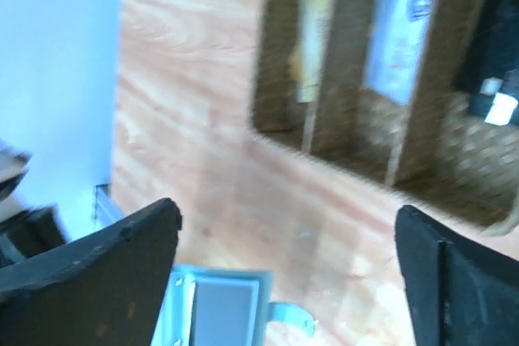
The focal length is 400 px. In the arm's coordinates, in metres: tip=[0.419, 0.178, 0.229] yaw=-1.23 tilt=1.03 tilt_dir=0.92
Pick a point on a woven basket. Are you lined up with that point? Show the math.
Woven basket: pixel (472, 166)
Where the gripper would land if lowered straight down: (483, 166)
Offset right in the image ≈ -0.009 m
Offset up in the image ≈ -0.001 m
Image right, in the arm's axes = (cos(yaw), sin(yaw)) = (cos(-1.23), sin(-1.23)) = (0.334, -0.942)
Image up, in the arm's axes = (-sin(yaw), cos(yaw)) = (0.942, 0.334)
Move = offset right * image right + offset up * image up = -0.009 * (0.334, -0.942) + (-0.001) * (0.942, 0.334) = (-0.004, 0.008) m
Goal = tip + move = (0.419, 0.178) + (-0.004, 0.008) = (0.415, 0.186) m
Length of the move = sqrt((-0.004)^2 + 0.008^2) = 0.009 m
Lined up (within 0.02 m)? 0.009 < 0.02, so yes
